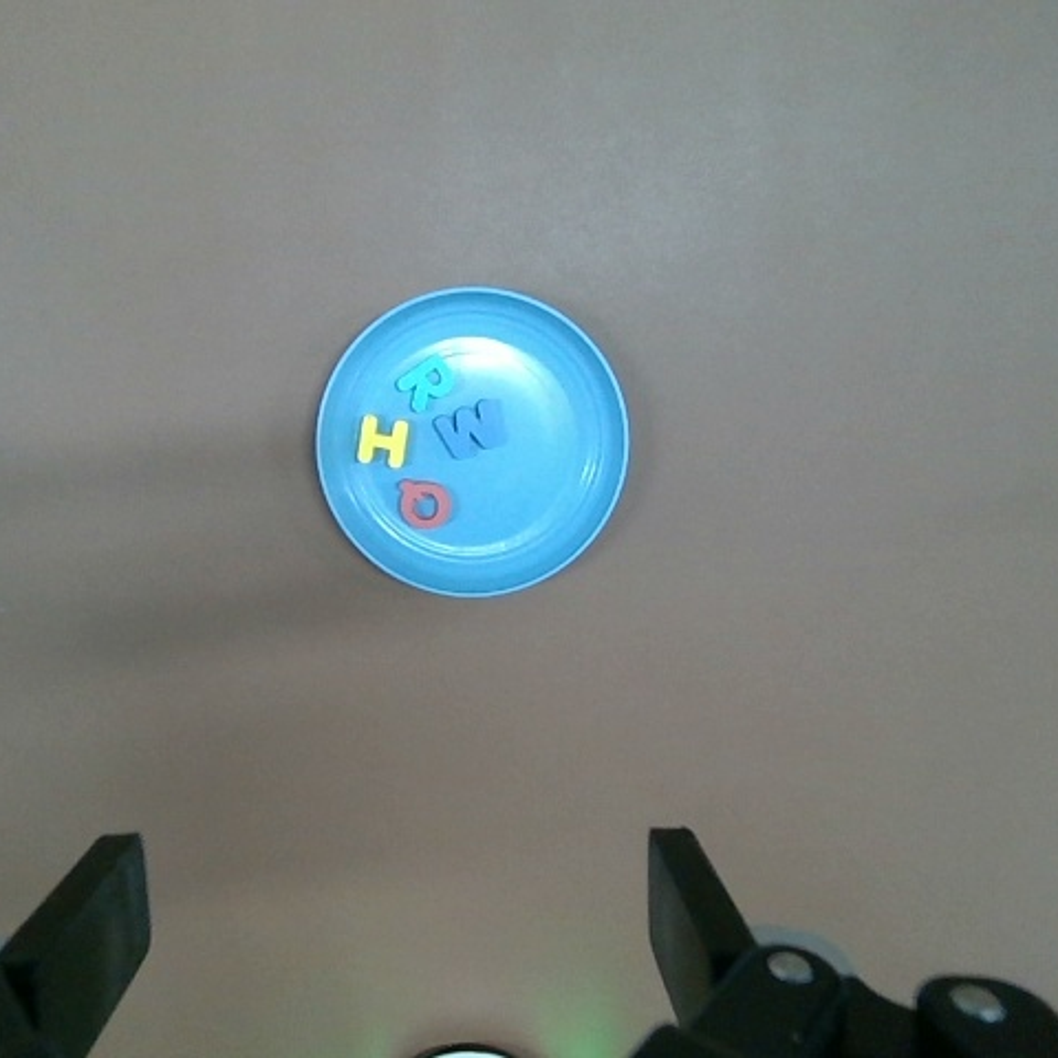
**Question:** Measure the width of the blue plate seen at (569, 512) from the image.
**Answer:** 19.8 centimeters.

